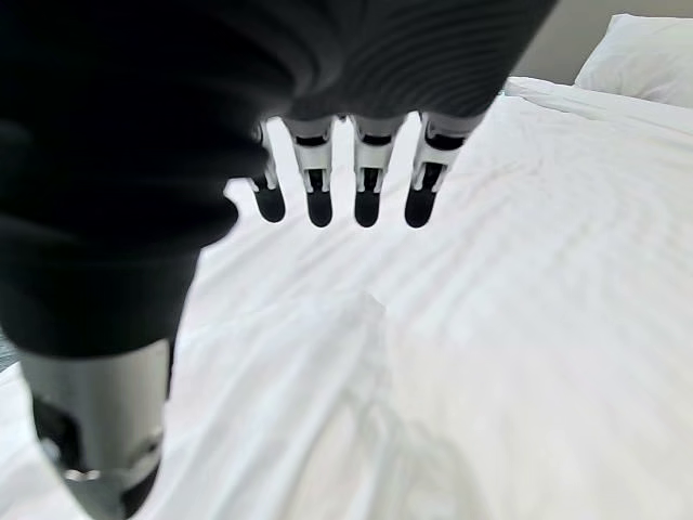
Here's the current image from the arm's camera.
Q: Now find how far the surface at (433, 472) is from the surface at (332, 50). Report lengths in m. Answer in JSON.
A: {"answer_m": 0.216}
Q: Is the distance from the camera to the surface at (345, 83) smaller than the distance from the camera to the surface at (434, 416)? Answer in JSON.
A: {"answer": true}
Q: Estimate depth: the surface at (293, 468). Report lengths in m. Answer in JSON.
A: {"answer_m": 0.209}
Q: From where the camera stands, is the surface at (356, 492) or the surface at (233, 322) closer? Answer in JSON.
A: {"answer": "surface at (356, 492)"}
Q: What distance separates the surface at (332, 50) from the camera? Report lengths in m. Answer in JSON.
A: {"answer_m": 0.067}
